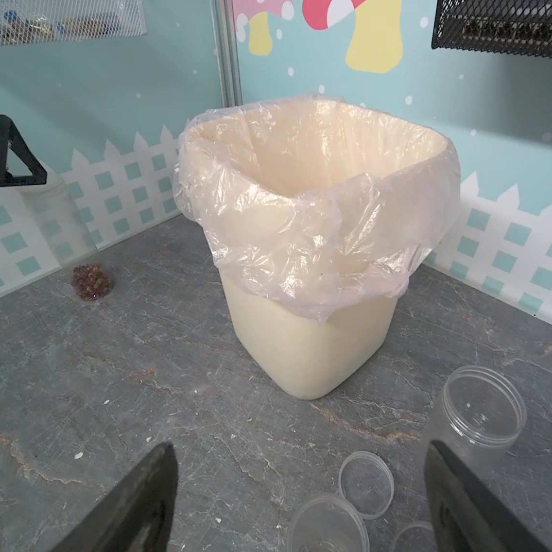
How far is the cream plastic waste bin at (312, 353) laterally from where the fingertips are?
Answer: Close to 0.009 m right.
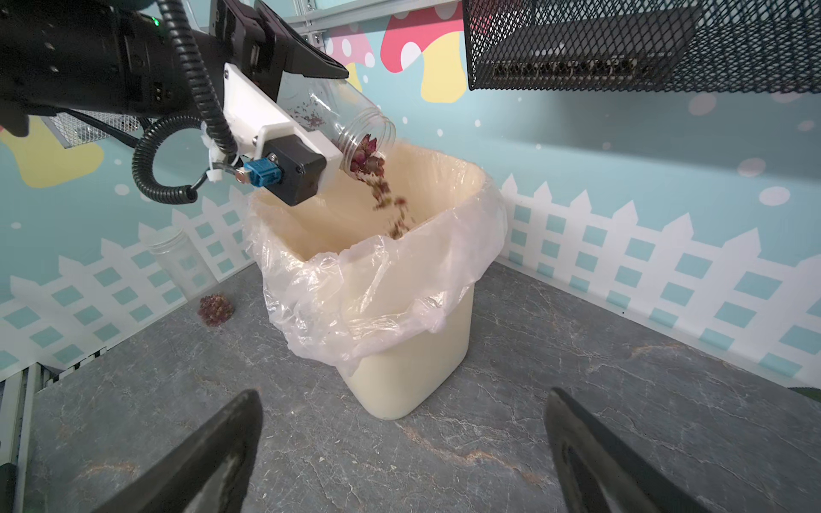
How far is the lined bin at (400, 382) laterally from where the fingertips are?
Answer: Close to 0.006 m left.
